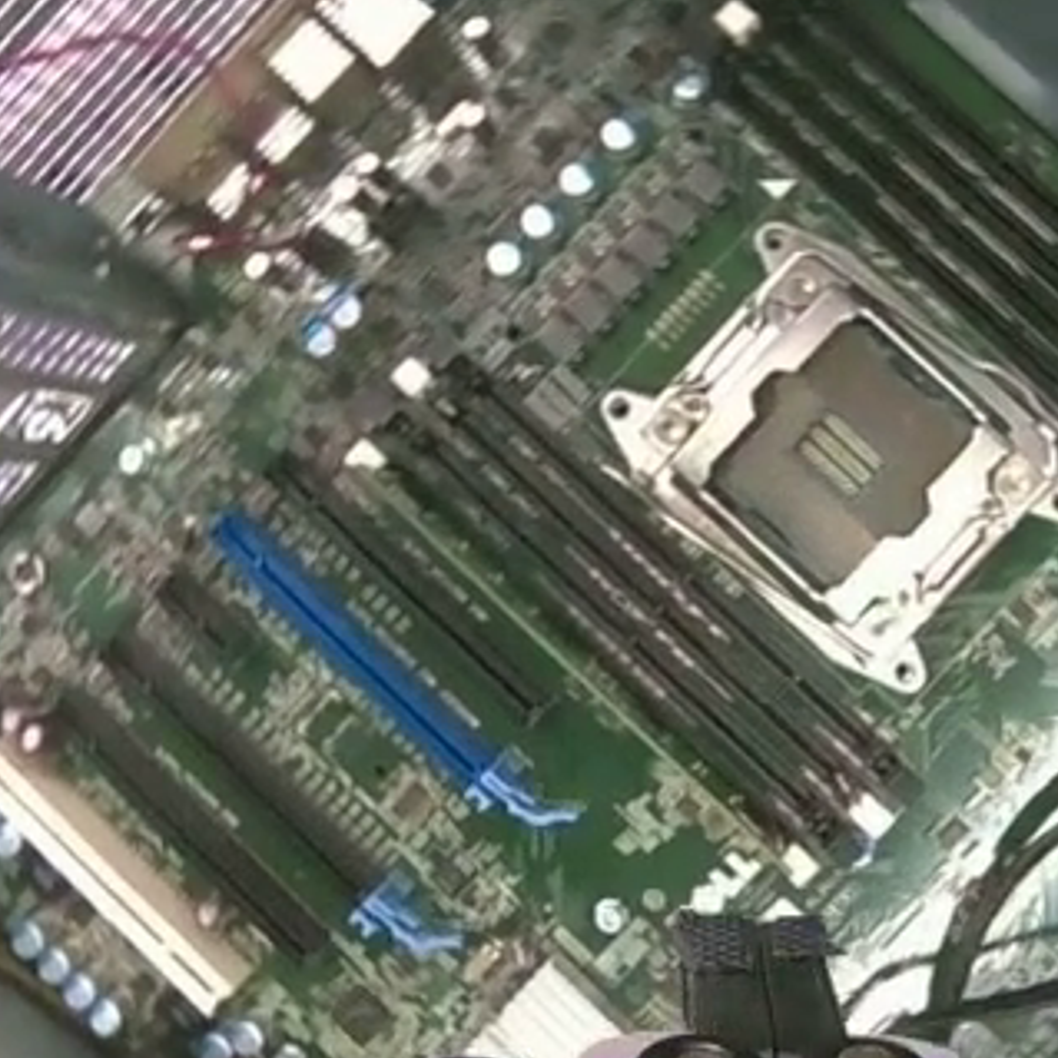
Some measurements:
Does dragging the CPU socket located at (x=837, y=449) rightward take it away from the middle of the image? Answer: Yes
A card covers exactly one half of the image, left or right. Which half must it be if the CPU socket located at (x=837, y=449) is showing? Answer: Left
